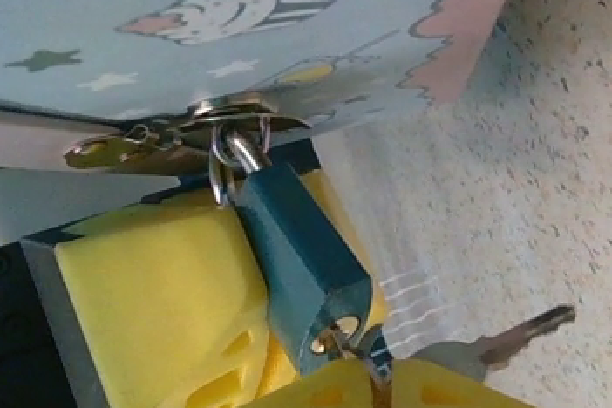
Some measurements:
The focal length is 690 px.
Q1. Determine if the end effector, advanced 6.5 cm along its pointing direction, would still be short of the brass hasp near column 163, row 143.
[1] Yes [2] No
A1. 2

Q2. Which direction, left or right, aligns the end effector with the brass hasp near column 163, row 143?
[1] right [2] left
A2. 2

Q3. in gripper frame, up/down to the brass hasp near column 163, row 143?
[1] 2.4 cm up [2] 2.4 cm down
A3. 1

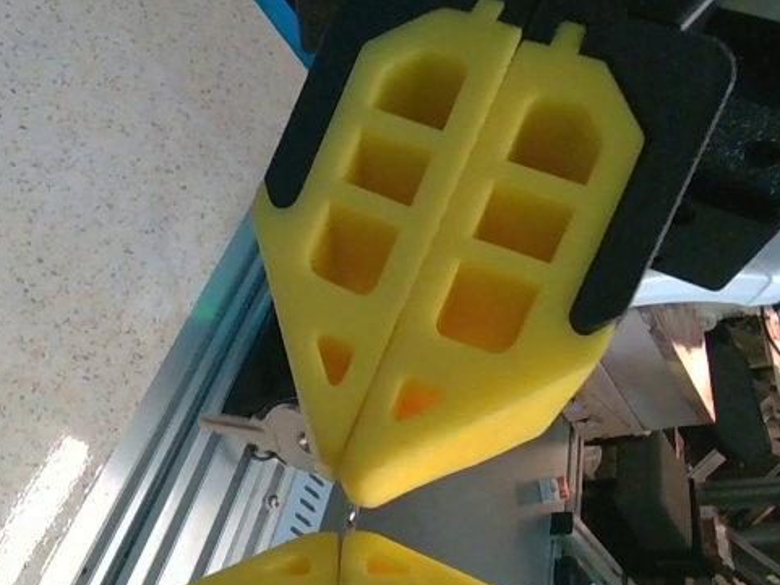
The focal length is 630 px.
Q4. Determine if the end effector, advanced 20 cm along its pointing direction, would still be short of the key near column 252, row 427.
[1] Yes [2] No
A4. 1

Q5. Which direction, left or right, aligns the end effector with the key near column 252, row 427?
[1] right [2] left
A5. 2

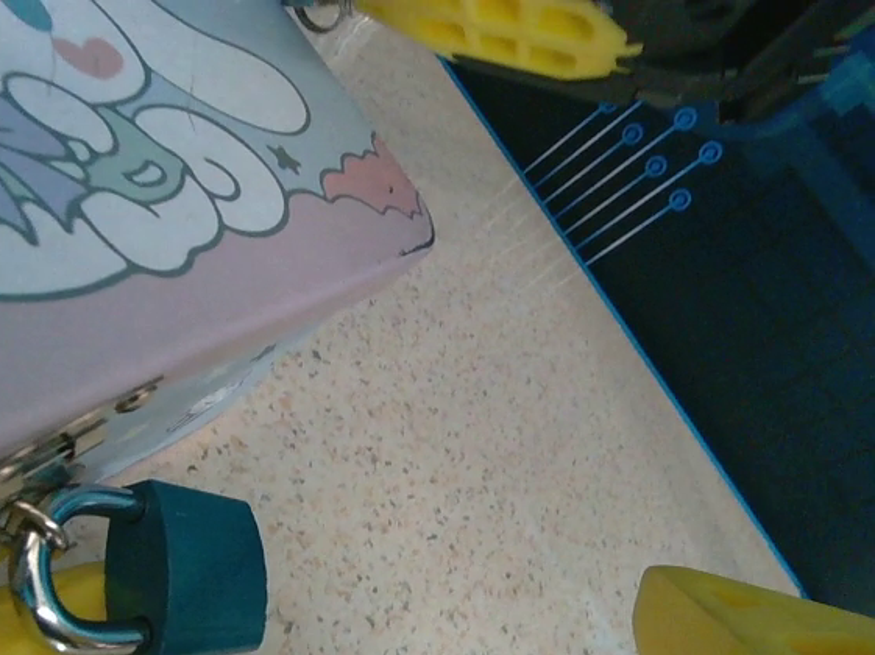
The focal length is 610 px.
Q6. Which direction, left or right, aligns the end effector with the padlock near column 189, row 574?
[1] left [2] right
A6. 1

